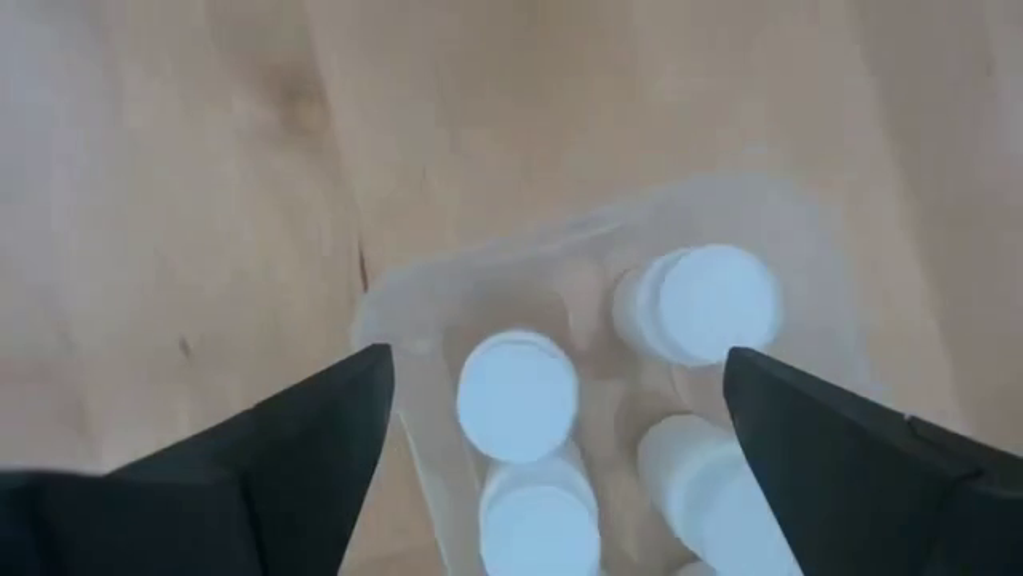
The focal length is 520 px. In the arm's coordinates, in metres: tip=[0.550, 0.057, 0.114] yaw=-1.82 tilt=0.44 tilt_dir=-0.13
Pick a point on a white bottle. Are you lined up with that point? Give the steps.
White bottle: at (697, 303)
Going straight down, the gripper lands at: (555, 359)
Error right in the picture: about 0.042 m
Error up in the picture: about 0.017 m
Picture right, in the arm's axes = (cos(yaw), sin(yaw)) = (cos(-1.82), sin(-1.82)) = (-0.247, -0.969)
Picture up, in the arm's axes = (-sin(yaw), cos(yaw)) = (0.969, -0.247)
Move = error right * picture right + error up * picture up = 0.042 * (-0.247, -0.969) + 0.017 * (0.969, -0.247) = (0.006, -0.045) m
Target = tip + move = (0.550, 0.057) + (0.006, -0.045) = (0.556, 0.012) m
Distance to move = sqrt(0.006^2 + (-0.045)^2) = 0.045 m
Lined up (within 0.02 m)? 0.045 >= 0.02, so no
